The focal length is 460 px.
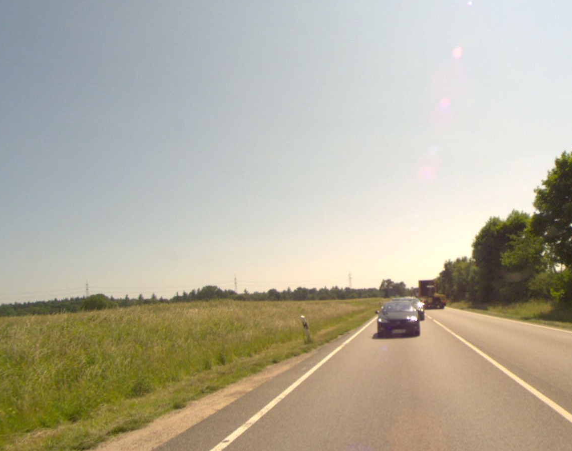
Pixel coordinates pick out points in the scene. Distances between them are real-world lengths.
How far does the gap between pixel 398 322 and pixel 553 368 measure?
810 centimetres

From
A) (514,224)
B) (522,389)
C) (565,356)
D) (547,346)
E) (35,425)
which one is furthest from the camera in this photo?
(514,224)

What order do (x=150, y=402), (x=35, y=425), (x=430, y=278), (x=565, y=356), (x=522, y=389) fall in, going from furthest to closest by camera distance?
(x=430, y=278)
(x=565, y=356)
(x=150, y=402)
(x=35, y=425)
(x=522, y=389)

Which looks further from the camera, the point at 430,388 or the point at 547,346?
the point at 547,346

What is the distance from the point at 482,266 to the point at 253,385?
4984cm

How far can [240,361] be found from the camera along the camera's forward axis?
44.7 feet

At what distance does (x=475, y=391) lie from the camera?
22.4 feet

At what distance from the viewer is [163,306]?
40.9 metres

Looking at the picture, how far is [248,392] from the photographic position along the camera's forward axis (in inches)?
358

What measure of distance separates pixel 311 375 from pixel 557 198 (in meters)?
23.9

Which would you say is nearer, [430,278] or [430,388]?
[430,388]

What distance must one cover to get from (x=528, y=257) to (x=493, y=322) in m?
18.9

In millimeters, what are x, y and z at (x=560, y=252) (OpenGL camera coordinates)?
(17818, -1460, -26546)

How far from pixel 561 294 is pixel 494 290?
78.6ft

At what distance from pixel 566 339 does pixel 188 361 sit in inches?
455

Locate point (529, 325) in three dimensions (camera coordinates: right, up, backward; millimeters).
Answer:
(11481, -4557, -19171)

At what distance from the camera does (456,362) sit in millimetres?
10023

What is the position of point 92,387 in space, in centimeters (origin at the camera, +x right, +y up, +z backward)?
(-354, -315, -949)

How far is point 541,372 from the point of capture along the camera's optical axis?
7936mm

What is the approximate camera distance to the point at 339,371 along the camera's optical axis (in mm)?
10088

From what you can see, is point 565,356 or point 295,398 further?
point 565,356

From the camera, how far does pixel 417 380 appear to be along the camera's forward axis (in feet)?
26.8

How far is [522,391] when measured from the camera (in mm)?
6544
